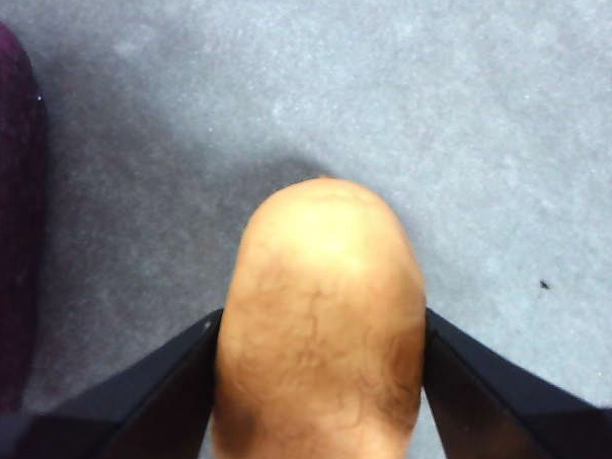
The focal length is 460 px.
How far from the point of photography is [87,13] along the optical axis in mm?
170

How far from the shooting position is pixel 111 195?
0.165 meters

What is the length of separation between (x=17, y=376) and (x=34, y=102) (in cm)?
9.1

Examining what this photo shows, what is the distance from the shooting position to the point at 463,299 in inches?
6.37

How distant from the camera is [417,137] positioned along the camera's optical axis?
0.544 feet

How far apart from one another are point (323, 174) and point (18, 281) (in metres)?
0.105

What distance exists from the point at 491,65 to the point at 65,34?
155 millimetres

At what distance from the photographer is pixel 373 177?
0.165 meters

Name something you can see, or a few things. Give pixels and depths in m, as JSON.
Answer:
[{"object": "potato", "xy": [322, 250], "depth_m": 0.104}, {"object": "dark purple eggplant", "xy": [8, 210], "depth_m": 0.144}]

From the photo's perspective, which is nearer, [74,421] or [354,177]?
[74,421]

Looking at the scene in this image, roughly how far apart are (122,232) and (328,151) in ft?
0.257

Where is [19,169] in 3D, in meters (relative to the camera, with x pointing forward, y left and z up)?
(0.149, 0.090, 0.019)

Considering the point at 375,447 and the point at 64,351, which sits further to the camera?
the point at 64,351

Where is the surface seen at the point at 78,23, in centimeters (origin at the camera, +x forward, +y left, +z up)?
(17.0, 8.2, 7.4)

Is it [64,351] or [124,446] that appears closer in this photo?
[124,446]

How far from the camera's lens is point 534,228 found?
0.536ft

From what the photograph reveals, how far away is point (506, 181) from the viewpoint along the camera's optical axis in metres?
0.165

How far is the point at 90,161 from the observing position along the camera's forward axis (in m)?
0.166
